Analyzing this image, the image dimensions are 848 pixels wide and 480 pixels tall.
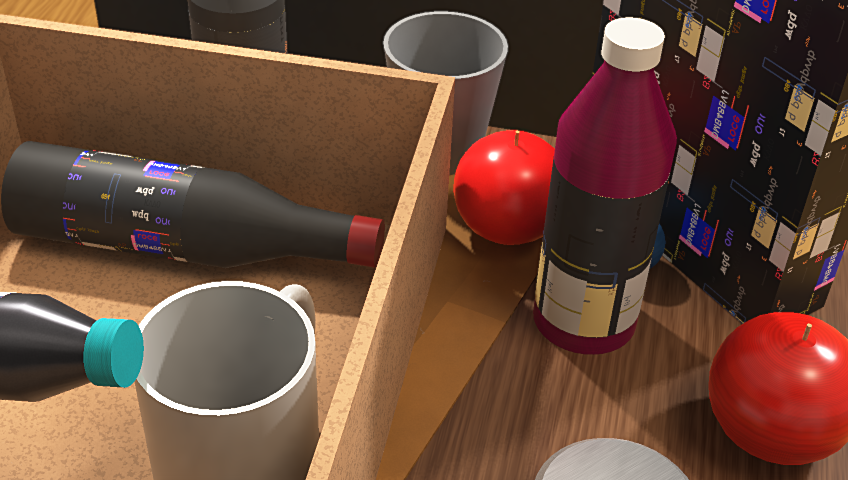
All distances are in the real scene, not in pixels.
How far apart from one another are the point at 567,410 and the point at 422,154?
0.17 m

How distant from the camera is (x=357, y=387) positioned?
20.60 inches

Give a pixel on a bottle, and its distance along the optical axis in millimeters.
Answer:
(62, 348), 511 millimeters

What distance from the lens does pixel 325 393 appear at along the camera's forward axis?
671 millimetres

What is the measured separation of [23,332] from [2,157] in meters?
0.30

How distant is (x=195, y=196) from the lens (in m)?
0.71

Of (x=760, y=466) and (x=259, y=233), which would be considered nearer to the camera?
(x=760, y=466)

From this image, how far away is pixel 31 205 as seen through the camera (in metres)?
0.72

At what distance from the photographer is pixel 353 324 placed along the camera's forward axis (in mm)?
712

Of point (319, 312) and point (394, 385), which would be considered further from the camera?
point (319, 312)

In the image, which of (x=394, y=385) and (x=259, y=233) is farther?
(x=259, y=233)

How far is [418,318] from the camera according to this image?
710 millimetres

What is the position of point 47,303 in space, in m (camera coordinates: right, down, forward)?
(-0.167, 0.028, 0.524)

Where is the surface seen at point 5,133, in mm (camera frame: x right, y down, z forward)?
(-274, -70, 774)

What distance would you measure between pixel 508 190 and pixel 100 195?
0.25 metres

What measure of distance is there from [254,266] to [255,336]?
0.15m

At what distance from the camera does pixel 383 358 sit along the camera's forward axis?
0.59 meters

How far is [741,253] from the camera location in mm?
708
